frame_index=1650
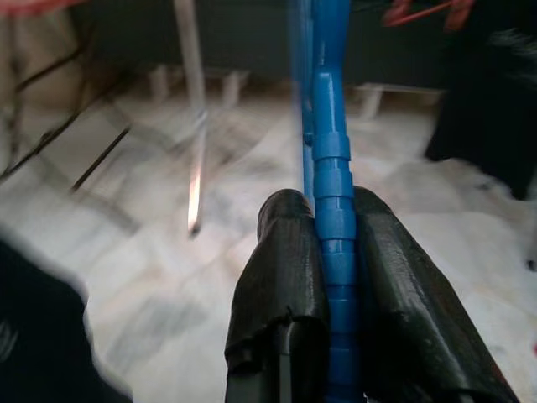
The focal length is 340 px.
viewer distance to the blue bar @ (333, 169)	8.0 cm.
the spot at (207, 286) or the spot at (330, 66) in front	The spot at (330, 66).
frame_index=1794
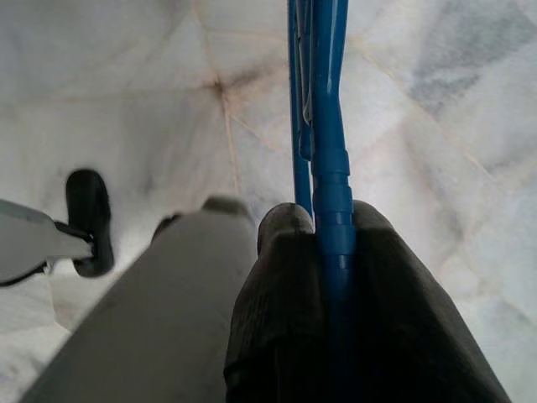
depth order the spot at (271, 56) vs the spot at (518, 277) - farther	The spot at (518, 277).
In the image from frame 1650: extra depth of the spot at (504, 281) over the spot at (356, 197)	90.2 cm.
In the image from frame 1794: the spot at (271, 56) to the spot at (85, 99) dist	32.3 cm.
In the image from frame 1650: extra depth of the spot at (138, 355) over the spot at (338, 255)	75.0 cm.
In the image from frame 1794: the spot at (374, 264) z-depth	6.4 cm.
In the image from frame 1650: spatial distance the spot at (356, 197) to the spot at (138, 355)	89.6 cm.
